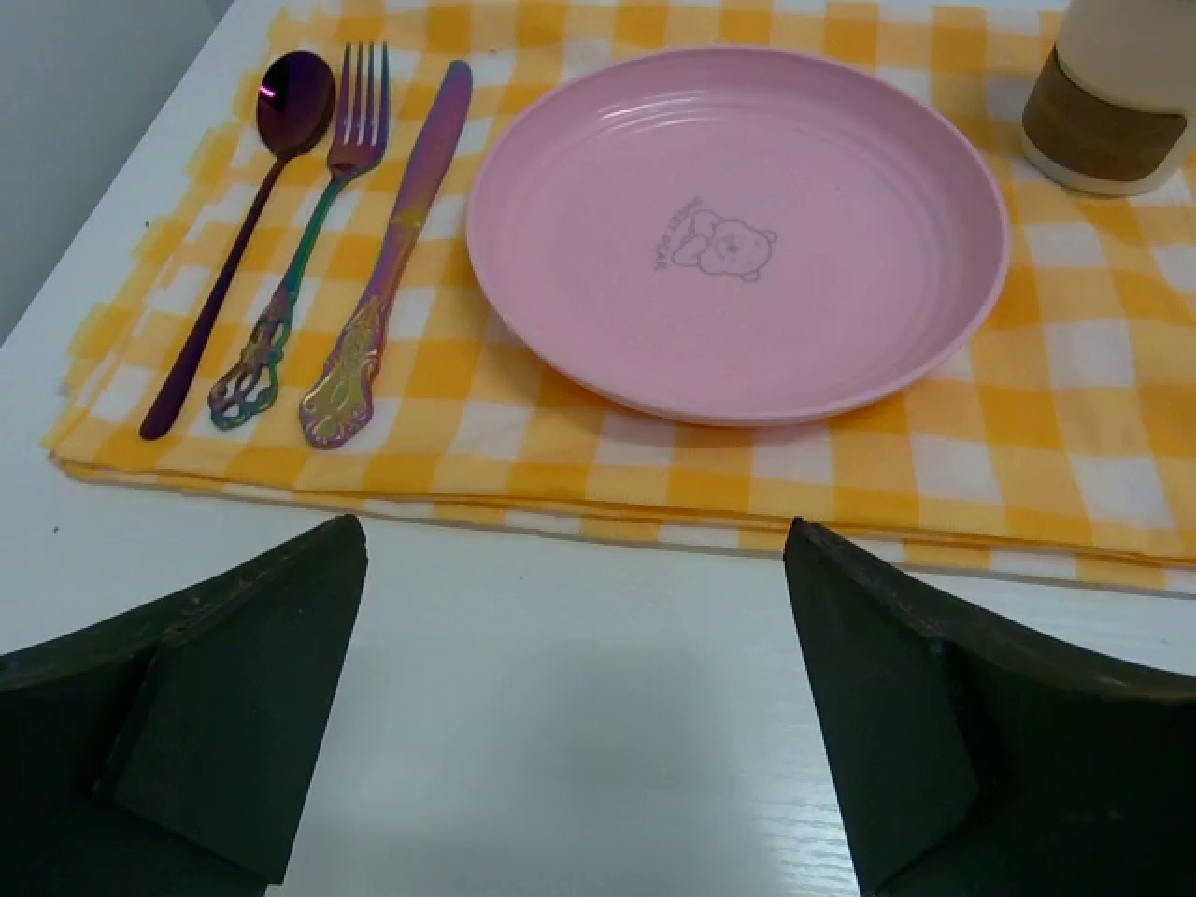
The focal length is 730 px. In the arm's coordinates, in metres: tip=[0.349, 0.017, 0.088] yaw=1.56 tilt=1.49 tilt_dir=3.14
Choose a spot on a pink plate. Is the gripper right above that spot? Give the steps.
Pink plate: at (729, 234)
Going straight down, the gripper lands at: (595, 673)
Gap right in the picture ≈ 0.055 m
Gap up in the picture ≈ 0.172 m
Picture right, in the arm's axes = (cos(yaw), sin(yaw)) = (cos(1.56), sin(1.56)) = (0.011, 1.000)
Picture up, in the arm's axes = (-sin(yaw), cos(yaw)) = (-1.000, 0.011)
Move = gap right · picture right + gap up · picture up = 0.055 · (0.011, 1.000) + 0.172 · (-1.000, 0.011) = (-0.171, 0.057) m
Goal = tip + move = (0.349, 0.017) + (-0.171, 0.057) = (0.178, 0.074) m
Distance to move = √((-0.171)² + 0.057²) = 0.180 m
Lined up (within 0.02 m)? 0.180 ≥ 0.02, so no
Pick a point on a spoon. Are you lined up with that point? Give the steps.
Spoon: at (296, 94)
Going straight down, the gripper lands at: (595, 673)
Gap right in the picture ≈ -0.142 m
Gap up in the picture ≈ 0.268 m
Picture right, in the arm's axes = (cos(yaw), sin(yaw)) = (cos(1.56), sin(1.56)) = (0.011, 1.000)
Picture up, in the arm's axes = (-sin(yaw), cos(yaw)) = (-1.000, 0.011)
Move = gap right · picture right + gap up · picture up = -0.142 · (0.011, 1.000) + 0.268 · (-1.000, 0.011) = (-0.270, -0.139) m
Goal = tip + move = (0.349, 0.017) + (-0.270, -0.139) = (0.079, -0.122) m
Distance to move = √((-0.270)² + (-0.139)²) = 0.304 m
Lined up (within 0.02 m)? 0.304 ≥ 0.02, so no
